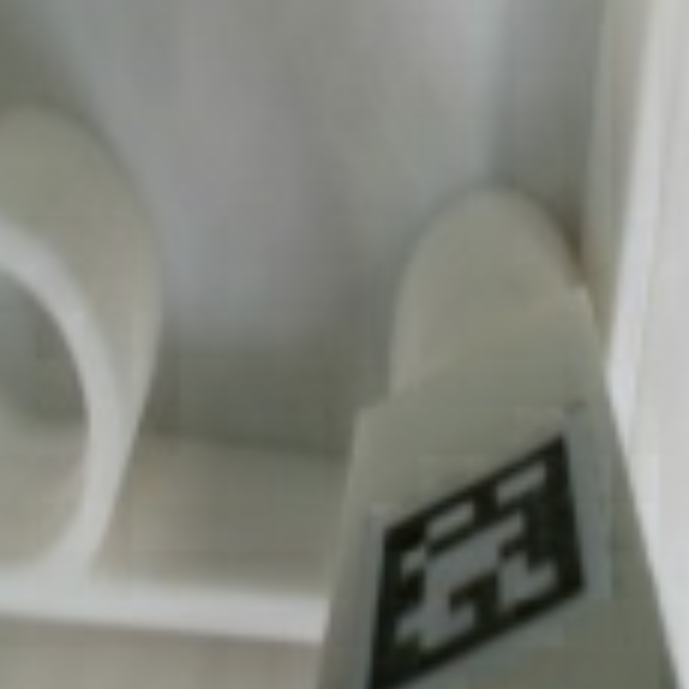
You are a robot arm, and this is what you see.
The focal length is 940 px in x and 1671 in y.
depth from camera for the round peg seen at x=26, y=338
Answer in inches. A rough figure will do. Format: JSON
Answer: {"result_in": 6}
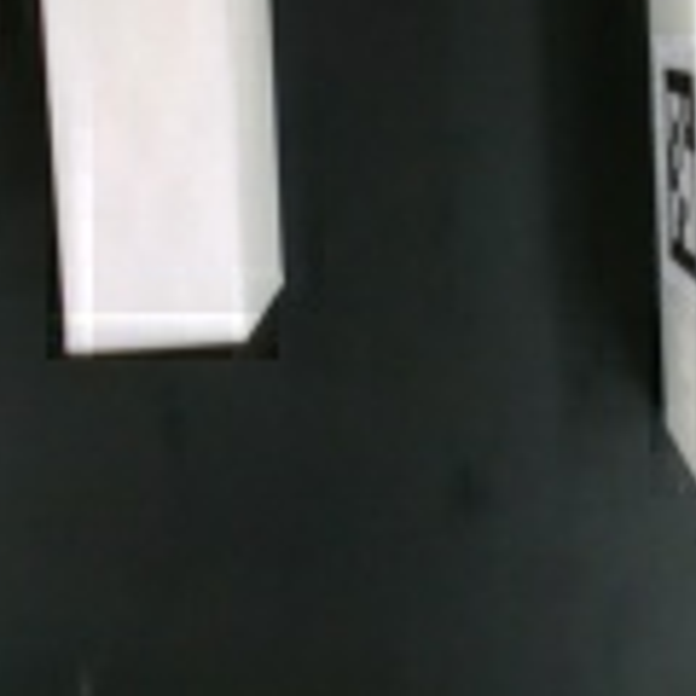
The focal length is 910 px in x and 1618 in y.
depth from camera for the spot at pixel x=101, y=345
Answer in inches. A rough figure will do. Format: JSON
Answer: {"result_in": 6}
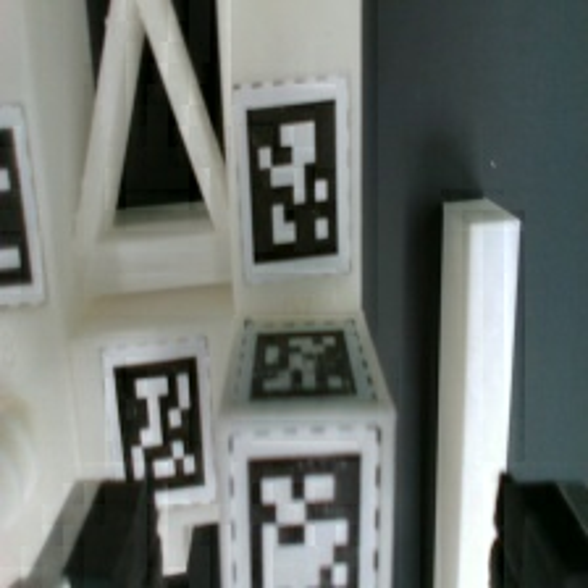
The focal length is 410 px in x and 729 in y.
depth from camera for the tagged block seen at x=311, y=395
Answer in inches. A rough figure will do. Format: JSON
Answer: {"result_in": 3}
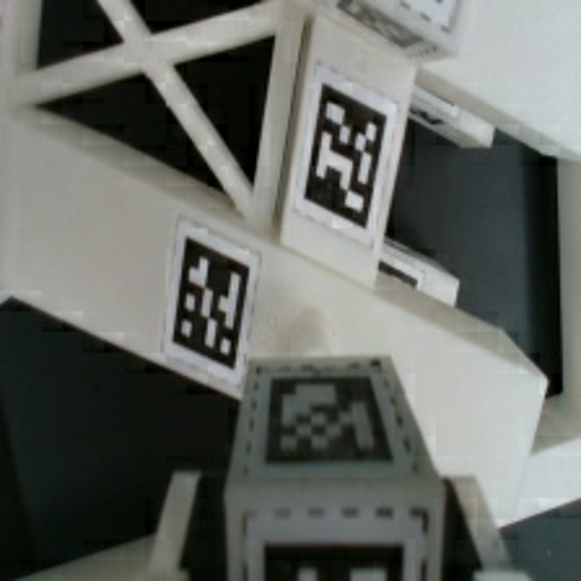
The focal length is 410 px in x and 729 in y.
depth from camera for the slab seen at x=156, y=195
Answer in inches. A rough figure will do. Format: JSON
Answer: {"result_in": 5}
